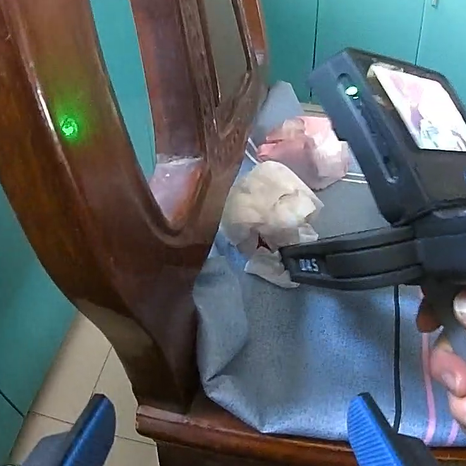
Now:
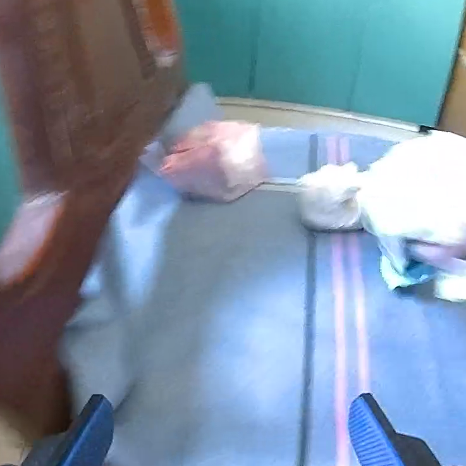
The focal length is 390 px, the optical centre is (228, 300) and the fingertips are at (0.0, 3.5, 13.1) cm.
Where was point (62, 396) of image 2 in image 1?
[188, 341]
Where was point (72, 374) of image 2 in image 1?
[200, 321]
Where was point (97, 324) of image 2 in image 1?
[217, 281]
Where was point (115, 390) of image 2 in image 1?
[234, 341]
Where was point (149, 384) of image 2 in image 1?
[260, 340]
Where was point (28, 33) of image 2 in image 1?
[177, 15]
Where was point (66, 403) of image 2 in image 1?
[194, 348]
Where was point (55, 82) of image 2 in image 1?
[196, 63]
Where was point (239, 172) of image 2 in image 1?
[328, 164]
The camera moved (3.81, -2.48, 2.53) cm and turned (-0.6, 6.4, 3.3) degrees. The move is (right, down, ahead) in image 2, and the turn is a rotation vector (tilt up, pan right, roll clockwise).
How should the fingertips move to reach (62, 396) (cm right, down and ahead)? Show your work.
In image 1: (188, 341)
Lens distortion: too large to triangulate
Depth ~ 17.2 cm
Right of the camera ~ -8.0 cm
Down from the camera ~ 4.6 cm
Offset = (right, down, depth) - fingertips = (-8.0, 4.6, 17.2) - (0.0, 3.5, 13.1) = (-8.0, 1.1, 4.1) cm
Would the fingertips close on that exact spot? no
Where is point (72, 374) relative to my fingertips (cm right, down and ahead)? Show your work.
In image 1: (200, 321)
Lens distortion: too large to triangulate
Depth ~ 17.3 cm
Right of the camera ~ -7.4 cm
Down from the camera ~ 3.5 cm
Offset = (right, down, depth) - fingertips = (-7.4, 3.5, 17.3) - (0.0, 3.5, 13.1) = (-7.4, 0.0, 4.2) cm
Would the fingertips close on that exact spot? no
